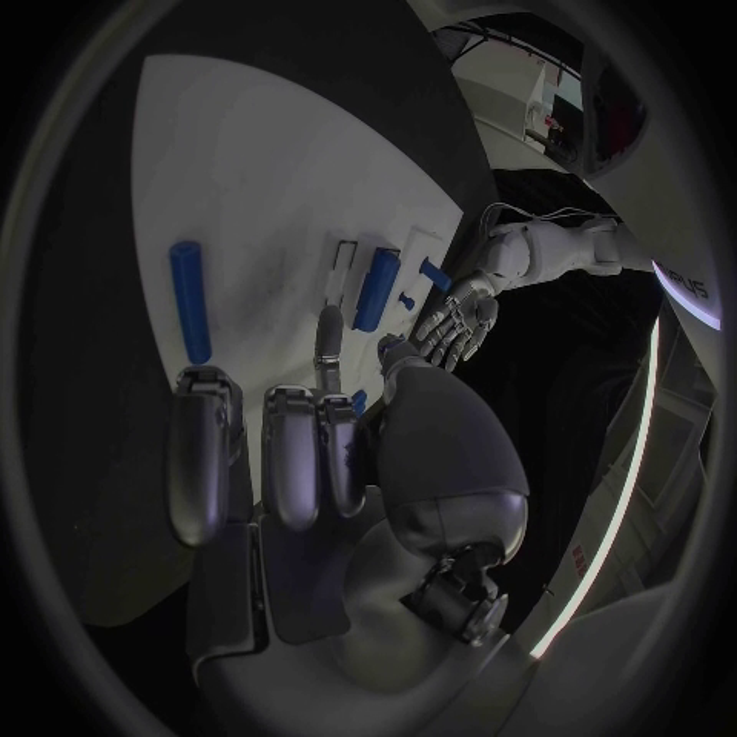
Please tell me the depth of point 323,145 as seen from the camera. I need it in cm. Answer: 8.2 centimeters
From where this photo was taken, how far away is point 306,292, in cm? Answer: 13.5 centimeters
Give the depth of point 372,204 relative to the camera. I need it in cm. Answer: 13.2 centimeters
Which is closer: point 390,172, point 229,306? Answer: point 229,306
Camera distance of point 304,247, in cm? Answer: 11.3 centimeters
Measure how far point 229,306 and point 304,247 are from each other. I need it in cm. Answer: 5.1 centimeters
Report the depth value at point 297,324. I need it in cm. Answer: 14.6 centimeters
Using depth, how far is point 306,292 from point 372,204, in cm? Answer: 7.0 centimeters
